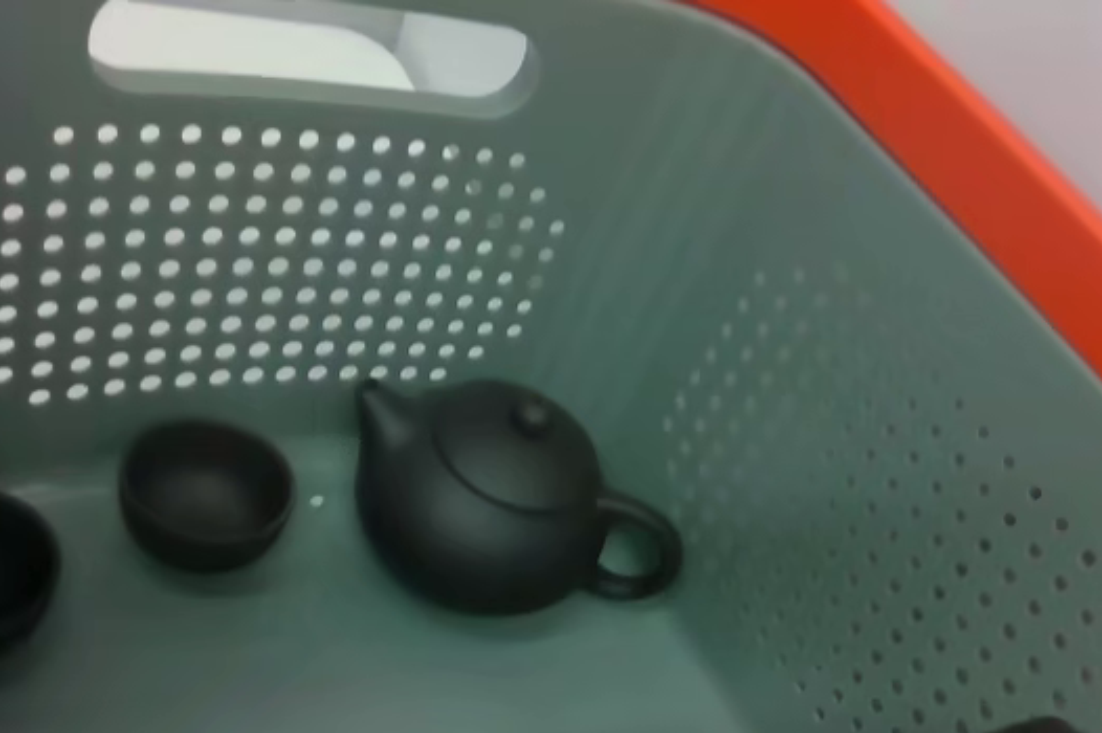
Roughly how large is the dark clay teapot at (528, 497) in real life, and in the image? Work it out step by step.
True size ≈ 9.1 cm
Endpoints: (357, 497), (627, 497)
Apparent size = 627 - 357 = 270 px
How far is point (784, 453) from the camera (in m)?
0.388
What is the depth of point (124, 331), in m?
0.349
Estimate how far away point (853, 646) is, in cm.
37.5
